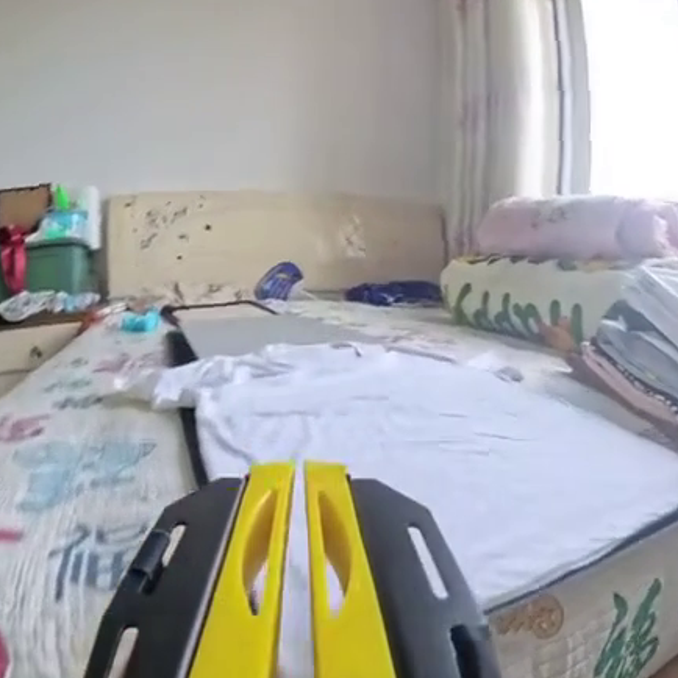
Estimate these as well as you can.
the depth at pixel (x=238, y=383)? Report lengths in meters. About 0.968 m from the camera.
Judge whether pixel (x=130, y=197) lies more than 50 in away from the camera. Yes
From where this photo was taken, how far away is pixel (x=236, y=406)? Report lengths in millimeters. It's roughly 843 mm from the lens.
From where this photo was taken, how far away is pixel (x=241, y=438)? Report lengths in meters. Somewhere near 0.701 m.
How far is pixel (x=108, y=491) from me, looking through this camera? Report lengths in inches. Pixel (x=108, y=491) sits about 21.1 in away.
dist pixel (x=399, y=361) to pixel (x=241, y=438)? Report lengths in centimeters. Straight line: 65.8 cm.
